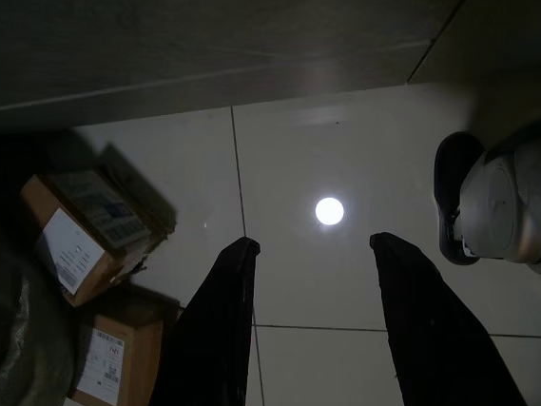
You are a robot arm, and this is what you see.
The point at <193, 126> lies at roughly 68cm from the camera.
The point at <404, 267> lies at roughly 8cm from the camera.
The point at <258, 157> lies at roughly 66cm from the camera.
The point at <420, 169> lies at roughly 59cm from the camera.
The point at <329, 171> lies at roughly 63cm from the camera.
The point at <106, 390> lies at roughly 72cm from the camera.
